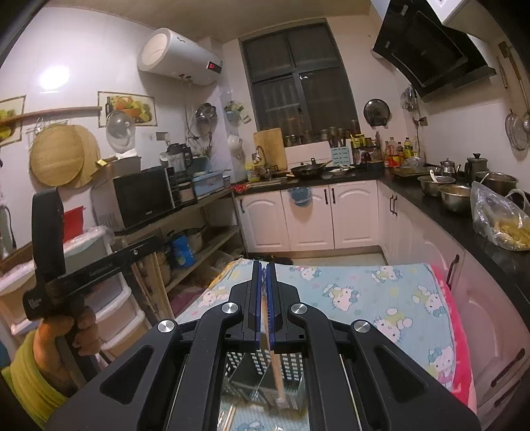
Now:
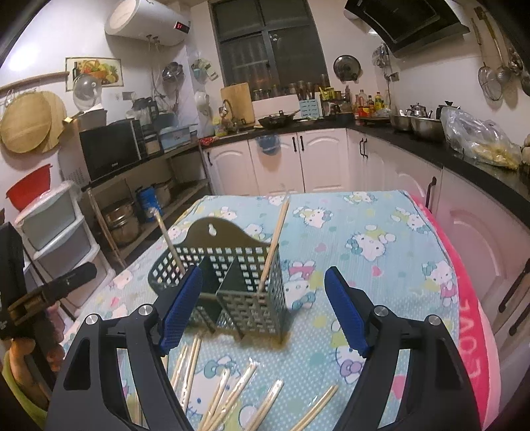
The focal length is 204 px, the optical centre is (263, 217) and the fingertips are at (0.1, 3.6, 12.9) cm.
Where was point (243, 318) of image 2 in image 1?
[272, 396]
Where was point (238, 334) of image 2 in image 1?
[267, 405]
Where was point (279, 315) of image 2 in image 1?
[302, 393]
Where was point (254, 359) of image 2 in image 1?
[278, 425]
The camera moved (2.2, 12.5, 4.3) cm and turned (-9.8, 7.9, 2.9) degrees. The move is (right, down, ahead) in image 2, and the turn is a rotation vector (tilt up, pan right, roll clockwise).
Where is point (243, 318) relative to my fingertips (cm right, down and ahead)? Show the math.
Same point in image 1: (272, 396)
Lens distortion: too large to triangulate
Estimated depth ≈ 23.8 cm
Right of the camera ≈ -2.5 cm
Down from the camera ≈ 12.9 cm
From the fingertips = (right, down, depth) - fingertips = (-2.5, 12.9, 23.8) - (0.1, 3.6, 12.9) = (-2.6, 9.3, 10.9) cm
Would closing now pinch that exact spot? no
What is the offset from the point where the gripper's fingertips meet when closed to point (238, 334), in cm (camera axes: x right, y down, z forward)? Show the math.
Same point in image 1: (267, 405)
Lens distortion: too large to triangulate
Estimated depth ≈ 25.6 cm
Right of the camera ≈ -3.5 cm
Down from the camera ≈ 16.6 cm
From the fingertips = (right, down, depth) - fingertips = (-3.5, 16.6, 25.6) - (0.1, 3.6, 12.9) = (-3.6, 13.0, 12.7) cm
Would closing now pinch that exact spot? no
